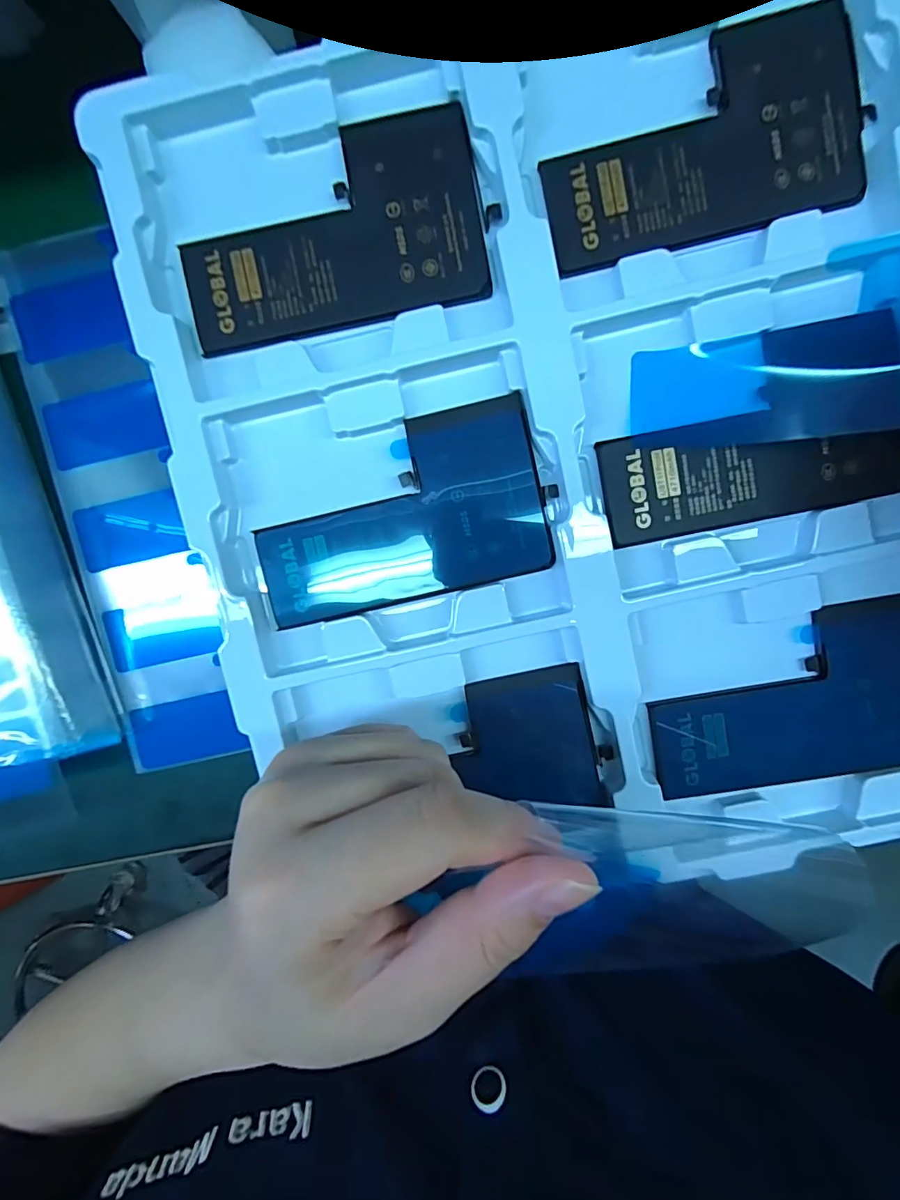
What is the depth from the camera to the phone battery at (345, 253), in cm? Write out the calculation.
Opposite edges: (180, 263), (478, 196)
Real size across the view ≈ 11.0 cm
Size in pixels = √((478 − 180)² + (263 − 196)²) = 305 px
Focal length ≈ 490 px
Depth = focal length × real size / size in pixels = 490 × 11.0 / 305 = 17.7 cm
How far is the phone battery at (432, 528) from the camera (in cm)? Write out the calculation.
Opposite edges: (257, 552), (540, 481)
Real size across the view ≈ 11.1 cm
Size in pixels = √((540 − 257)² + (552 − 481)²) = 292 px
Depth = focal length × real size / size in pixels = 490 × 11.1 / 292 = 18.6 cm
